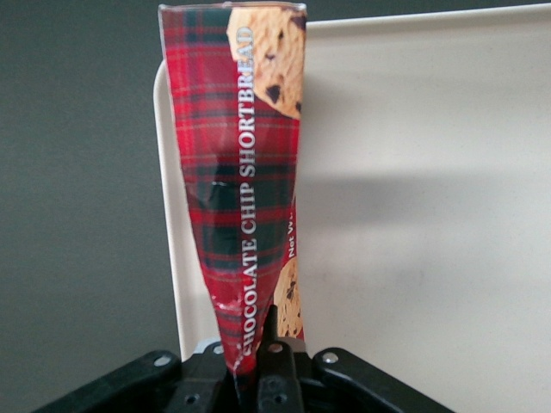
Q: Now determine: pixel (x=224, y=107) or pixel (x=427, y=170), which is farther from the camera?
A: pixel (x=427, y=170)
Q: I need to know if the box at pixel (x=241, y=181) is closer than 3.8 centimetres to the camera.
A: no
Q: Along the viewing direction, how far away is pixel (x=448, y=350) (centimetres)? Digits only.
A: 20.9
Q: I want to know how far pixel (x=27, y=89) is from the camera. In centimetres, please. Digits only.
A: 20.3
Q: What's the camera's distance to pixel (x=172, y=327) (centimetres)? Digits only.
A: 22.1
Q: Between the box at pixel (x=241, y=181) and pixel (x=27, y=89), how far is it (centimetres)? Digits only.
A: 19.5
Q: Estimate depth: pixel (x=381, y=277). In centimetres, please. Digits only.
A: 20.4
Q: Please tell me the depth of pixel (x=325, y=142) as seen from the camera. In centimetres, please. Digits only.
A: 19.5
